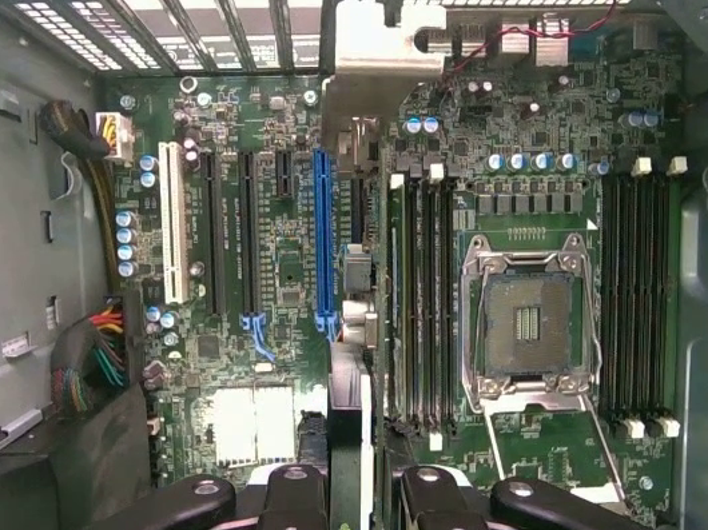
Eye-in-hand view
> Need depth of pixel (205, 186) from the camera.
28.7 centimetres.
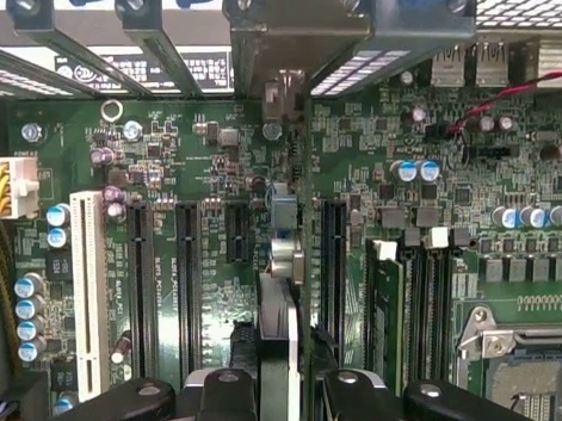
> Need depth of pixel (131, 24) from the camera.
8.7 centimetres.
